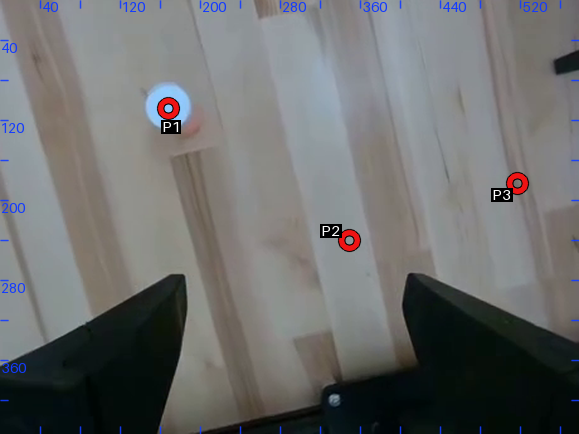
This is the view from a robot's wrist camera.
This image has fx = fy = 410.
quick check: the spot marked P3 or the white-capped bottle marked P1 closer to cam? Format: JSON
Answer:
{"answer": "white-capped bottle marked P1"}
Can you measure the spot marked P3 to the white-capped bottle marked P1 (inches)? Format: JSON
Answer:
{"answer_in": 10}
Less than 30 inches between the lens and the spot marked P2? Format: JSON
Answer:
{"answer": true}
